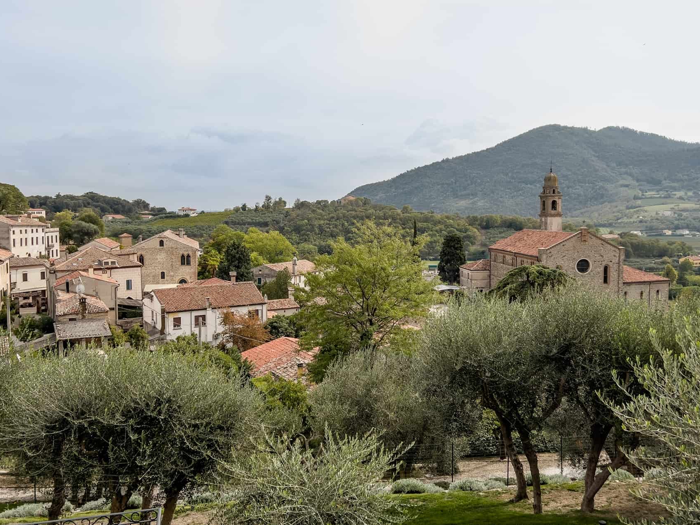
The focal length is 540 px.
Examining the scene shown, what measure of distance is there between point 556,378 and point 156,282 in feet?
167

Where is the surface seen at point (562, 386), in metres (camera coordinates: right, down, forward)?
(4.92, 2.88, 12.70)

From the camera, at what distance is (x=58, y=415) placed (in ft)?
35.3

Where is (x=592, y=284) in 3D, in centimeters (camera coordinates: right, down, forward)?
(1900, 176, 4298)

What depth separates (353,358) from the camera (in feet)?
66.3

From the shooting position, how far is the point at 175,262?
2263 inches

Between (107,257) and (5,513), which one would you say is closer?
(5,513)

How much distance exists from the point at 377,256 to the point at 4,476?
1647cm

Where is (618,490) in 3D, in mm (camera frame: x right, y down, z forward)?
(7300, 6209, 14929)

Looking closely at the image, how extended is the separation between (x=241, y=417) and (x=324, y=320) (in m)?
12.9

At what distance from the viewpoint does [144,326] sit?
42.7 metres

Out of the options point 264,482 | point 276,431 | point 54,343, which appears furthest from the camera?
point 54,343

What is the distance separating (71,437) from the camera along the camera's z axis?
420 inches

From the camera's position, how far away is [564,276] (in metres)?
29.9

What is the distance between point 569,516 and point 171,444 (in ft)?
30.6

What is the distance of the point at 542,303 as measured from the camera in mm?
14168

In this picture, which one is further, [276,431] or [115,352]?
[276,431]

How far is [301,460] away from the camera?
10061mm

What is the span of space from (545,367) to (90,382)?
33.3 ft

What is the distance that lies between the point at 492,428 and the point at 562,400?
305 centimetres

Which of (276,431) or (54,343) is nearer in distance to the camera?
(276,431)

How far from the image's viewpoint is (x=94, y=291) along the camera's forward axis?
43567 millimetres

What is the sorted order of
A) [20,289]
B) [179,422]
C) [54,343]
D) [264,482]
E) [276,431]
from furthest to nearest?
1. [20,289]
2. [54,343]
3. [276,431]
4. [179,422]
5. [264,482]
